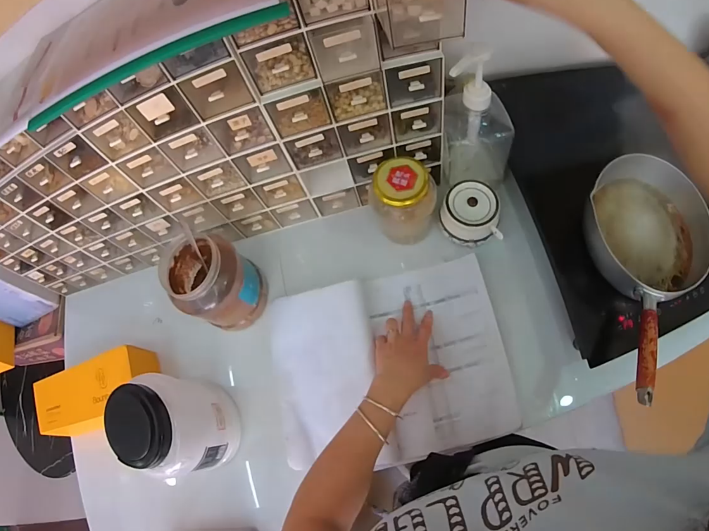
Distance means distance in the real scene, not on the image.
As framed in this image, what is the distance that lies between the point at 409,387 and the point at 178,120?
0.452 metres

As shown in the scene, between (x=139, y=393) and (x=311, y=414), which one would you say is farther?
(x=311, y=414)

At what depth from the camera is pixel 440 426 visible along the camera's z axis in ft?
1.813

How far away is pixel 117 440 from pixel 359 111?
564 mm

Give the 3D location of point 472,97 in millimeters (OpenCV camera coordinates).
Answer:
(166, -236, 492)

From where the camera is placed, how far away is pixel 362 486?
0.394 m

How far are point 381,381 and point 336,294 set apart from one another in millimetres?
188

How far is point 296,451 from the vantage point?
1.886 feet

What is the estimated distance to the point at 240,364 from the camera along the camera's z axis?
0.632 metres

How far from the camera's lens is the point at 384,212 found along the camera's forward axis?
1.919 feet

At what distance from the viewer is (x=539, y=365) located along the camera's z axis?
0.554 meters

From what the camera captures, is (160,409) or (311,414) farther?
(311,414)

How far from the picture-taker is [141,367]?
23.55 inches

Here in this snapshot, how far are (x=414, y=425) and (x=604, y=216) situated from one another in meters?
0.438

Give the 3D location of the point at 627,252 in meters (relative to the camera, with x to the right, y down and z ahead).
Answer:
(0.402, -0.013, 0.471)

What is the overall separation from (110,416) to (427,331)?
0.494 meters

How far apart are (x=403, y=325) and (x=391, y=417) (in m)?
0.167

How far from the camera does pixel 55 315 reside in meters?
0.738

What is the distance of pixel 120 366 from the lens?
1.882 feet

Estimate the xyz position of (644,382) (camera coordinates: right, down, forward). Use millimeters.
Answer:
(334, 144, 344)

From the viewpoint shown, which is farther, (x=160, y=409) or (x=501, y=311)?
(x=501, y=311)
